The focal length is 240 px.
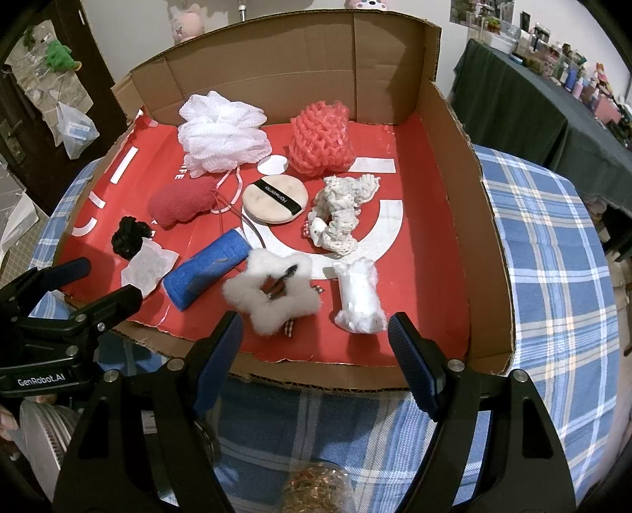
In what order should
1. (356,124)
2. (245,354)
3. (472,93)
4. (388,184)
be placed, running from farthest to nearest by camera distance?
(472,93) → (356,124) → (388,184) → (245,354)

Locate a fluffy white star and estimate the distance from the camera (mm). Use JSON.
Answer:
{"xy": [273, 288], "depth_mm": 159}

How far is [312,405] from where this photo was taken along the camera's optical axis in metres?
0.125

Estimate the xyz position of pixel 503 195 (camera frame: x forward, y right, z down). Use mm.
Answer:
(193, 197, -58)

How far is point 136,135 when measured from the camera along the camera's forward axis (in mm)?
233

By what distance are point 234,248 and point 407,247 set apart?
12.9cm

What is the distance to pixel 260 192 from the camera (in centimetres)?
19.6

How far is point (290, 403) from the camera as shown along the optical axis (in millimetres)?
127

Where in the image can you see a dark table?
(533, 111)

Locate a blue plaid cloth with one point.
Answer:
(553, 276)

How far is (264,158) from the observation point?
0.779 ft

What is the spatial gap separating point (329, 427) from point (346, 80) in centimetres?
30.0

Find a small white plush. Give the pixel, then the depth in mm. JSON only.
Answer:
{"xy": [360, 300], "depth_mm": 137}

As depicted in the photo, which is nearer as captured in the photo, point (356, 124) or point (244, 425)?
point (244, 425)

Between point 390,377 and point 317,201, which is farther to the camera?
point 317,201

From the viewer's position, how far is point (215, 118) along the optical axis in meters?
0.192

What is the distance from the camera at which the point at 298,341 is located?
14.9cm

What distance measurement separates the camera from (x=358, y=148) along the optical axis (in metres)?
0.233

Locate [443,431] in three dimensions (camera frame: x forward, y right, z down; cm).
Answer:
(4.4, 3.4, 4.7)

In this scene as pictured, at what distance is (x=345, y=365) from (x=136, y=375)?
112 millimetres

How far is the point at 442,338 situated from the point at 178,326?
183 mm
